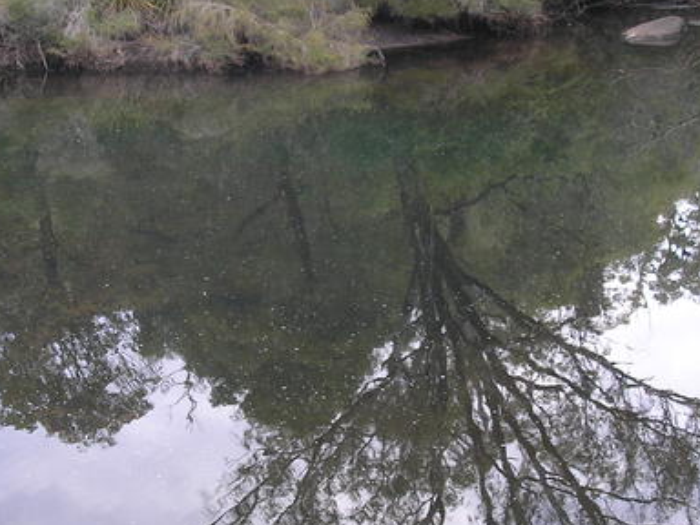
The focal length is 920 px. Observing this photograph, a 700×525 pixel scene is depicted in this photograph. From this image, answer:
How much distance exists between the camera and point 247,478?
22.6 feet

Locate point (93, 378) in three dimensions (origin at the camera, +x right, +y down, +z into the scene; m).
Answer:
(-2.35, 1.06, 8.31)

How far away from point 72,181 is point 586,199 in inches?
307

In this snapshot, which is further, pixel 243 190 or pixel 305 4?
pixel 305 4

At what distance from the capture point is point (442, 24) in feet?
97.3

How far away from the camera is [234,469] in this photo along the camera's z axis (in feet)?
23.0

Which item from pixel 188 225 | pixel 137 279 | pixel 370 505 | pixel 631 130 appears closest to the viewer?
pixel 370 505

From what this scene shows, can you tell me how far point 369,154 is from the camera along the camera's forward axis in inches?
631

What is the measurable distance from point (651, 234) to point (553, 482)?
6.16 metres

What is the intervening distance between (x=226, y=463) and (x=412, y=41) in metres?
23.1

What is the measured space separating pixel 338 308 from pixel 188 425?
2.41 meters

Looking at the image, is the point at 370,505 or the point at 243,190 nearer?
the point at 370,505

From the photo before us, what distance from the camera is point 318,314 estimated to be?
9399 millimetres

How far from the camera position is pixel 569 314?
966 centimetres

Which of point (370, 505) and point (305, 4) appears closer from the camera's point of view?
point (370, 505)

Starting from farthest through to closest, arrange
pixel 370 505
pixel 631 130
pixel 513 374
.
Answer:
pixel 631 130 > pixel 513 374 > pixel 370 505

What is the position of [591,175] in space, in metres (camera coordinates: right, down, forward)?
(3.79, -1.36, 14.73)

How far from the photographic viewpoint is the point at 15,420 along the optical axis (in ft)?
25.2

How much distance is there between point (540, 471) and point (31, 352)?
16.0ft

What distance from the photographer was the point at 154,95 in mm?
21724

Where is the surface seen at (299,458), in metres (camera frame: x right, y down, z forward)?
(-0.39, 1.52, 7.09)

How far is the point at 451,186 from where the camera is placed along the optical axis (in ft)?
46.2

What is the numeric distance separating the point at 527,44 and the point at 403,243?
19732mm
